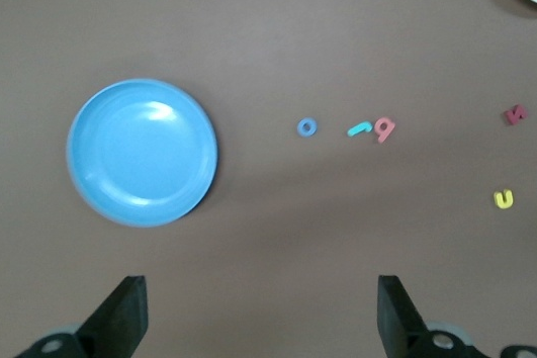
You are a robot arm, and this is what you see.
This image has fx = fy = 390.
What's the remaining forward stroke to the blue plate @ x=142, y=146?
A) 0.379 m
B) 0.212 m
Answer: A) 0.379 m
